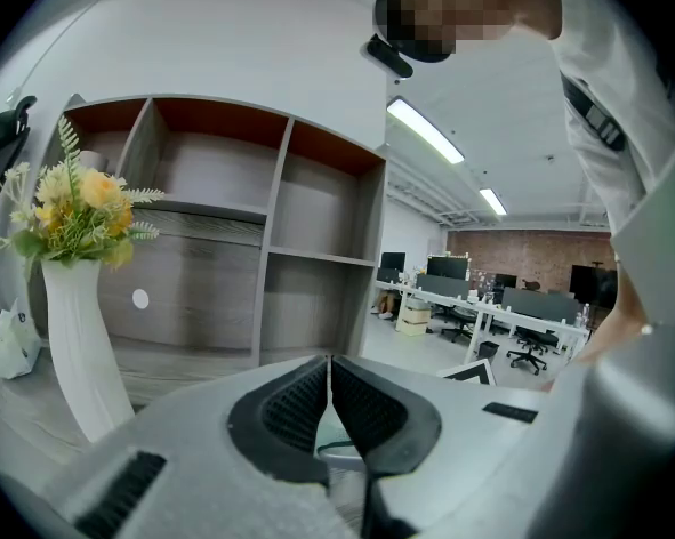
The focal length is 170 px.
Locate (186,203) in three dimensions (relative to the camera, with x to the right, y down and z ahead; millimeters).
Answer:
(-253, -113, 223)

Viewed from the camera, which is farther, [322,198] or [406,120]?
[406,120]

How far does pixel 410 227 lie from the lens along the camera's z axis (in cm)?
411.5

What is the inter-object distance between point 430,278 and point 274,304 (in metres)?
2.40

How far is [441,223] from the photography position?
4.54 m

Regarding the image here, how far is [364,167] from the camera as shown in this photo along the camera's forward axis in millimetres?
441

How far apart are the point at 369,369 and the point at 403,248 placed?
4.33 metres

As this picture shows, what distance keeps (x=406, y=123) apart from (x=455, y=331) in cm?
317.1

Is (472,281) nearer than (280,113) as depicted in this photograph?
No

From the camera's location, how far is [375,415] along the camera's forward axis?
62mm

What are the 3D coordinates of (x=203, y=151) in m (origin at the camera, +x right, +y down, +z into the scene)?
(-0.322, -0.293, 0.305)

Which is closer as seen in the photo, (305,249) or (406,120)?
(305,249)

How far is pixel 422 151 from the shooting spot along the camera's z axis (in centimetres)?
219.3

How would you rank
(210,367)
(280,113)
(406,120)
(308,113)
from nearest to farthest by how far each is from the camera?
(280,113)
(210,367)
(308,113)
(406,120)

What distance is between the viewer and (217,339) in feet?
1.21

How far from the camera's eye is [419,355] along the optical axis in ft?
6.21

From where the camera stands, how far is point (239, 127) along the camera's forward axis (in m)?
0.29

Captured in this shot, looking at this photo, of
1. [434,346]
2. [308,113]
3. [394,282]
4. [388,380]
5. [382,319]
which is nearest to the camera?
[388,380]

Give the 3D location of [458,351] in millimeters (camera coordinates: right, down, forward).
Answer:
(1735, 1152, 2055)

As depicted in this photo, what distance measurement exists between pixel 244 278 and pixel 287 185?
26.1 cm

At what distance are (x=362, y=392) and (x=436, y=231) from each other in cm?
545.5

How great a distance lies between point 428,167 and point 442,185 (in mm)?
691

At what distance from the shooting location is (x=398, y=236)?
155.99 inches
